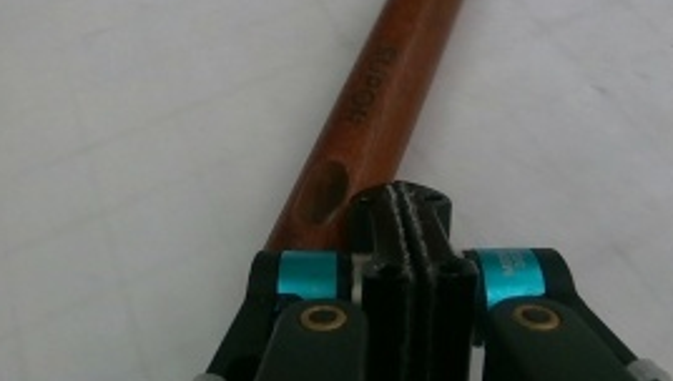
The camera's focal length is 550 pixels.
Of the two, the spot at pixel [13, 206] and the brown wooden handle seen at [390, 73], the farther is the spot at pixel [13, 206].
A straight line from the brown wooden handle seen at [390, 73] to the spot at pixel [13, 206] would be 9.4 cm long.
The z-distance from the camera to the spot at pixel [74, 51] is 15.6 cm.
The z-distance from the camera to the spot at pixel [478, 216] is 11.6 cm.
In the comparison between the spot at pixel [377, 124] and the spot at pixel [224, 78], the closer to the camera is the spot at pixel [377, 124].
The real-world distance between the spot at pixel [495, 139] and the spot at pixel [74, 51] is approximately 11.8 cm.
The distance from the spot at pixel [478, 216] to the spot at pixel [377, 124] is 3.3 cm.
